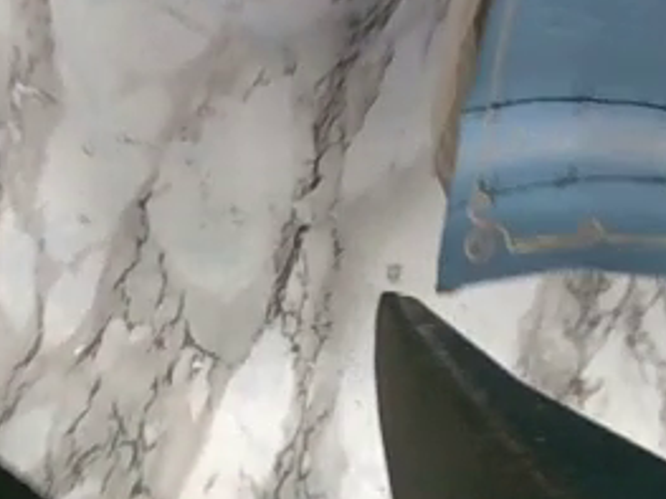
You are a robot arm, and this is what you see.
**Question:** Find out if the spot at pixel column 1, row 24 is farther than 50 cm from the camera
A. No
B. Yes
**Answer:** A

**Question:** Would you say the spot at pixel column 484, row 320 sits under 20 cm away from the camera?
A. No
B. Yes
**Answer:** A

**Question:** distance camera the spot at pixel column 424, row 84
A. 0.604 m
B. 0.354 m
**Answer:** B

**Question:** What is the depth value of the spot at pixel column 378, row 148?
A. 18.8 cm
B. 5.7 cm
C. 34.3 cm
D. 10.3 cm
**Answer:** C

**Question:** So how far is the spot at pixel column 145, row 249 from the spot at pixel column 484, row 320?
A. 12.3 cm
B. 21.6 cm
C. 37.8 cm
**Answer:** A

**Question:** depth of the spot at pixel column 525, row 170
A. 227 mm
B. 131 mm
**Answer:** A

